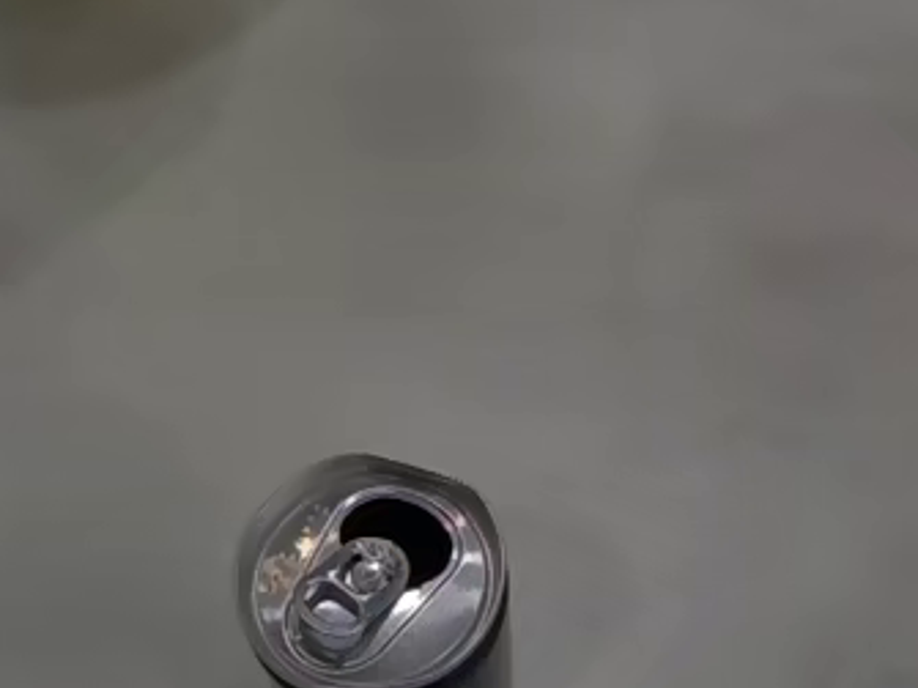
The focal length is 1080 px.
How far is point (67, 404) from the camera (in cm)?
36.4
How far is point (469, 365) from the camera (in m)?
0.366
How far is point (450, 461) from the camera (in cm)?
34.5
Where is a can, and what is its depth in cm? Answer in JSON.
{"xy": [385, 640], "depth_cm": 20.2}
